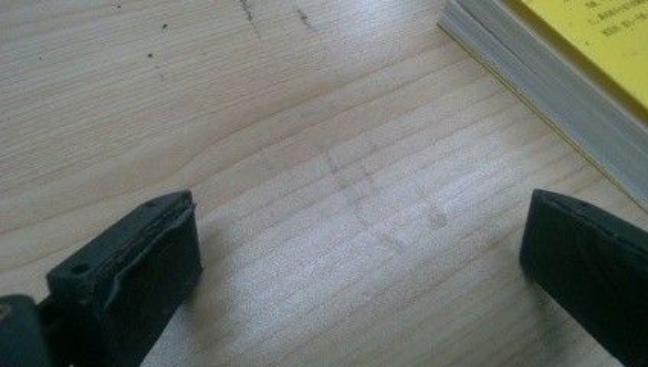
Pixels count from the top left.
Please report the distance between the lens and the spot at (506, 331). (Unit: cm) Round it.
about 9 cm
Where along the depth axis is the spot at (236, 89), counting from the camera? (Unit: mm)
about 126 mm
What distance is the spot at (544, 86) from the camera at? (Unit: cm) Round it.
about 11 cm
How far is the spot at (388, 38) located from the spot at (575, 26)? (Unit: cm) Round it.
about 6 cm
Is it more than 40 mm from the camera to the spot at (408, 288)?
yes
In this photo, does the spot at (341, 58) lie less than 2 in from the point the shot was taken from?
no
